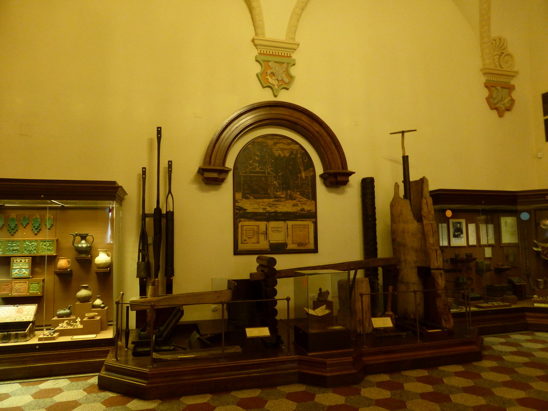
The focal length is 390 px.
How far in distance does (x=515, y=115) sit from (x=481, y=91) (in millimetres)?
914

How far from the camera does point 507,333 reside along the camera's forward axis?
6.82 meters

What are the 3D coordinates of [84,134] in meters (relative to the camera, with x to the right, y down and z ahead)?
(-2.95, -1.11, 6.00)

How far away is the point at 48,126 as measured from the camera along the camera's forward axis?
5883mm

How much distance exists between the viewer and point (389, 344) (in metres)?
5.08

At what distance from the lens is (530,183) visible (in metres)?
8.16

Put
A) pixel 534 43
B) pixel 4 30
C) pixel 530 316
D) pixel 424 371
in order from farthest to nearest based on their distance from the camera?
pixel 534 43
pixel 530 316
pixel 4 30
pixel 424 371

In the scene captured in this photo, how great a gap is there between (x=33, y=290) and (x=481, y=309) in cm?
721

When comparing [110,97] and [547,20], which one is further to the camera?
[547,20]

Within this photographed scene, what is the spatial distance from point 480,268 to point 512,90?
156 inches

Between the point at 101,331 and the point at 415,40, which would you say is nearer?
the point at 101,331

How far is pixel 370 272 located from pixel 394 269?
47 centimetres

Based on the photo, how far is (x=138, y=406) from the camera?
156 inches

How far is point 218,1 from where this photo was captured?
265 inches

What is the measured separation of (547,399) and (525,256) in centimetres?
399

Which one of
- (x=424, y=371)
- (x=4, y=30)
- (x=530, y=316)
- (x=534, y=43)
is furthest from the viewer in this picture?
(x=534, y=43)

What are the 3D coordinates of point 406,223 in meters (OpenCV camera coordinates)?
(2.10, 0.29, 6.09)

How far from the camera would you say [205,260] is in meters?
6.24

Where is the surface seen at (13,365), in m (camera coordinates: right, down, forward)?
(-3.24, 2.00, 4.80)

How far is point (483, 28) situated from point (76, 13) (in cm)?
782

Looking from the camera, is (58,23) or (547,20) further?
(547,20)

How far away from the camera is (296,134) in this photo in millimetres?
6859

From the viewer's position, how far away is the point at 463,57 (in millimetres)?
8031
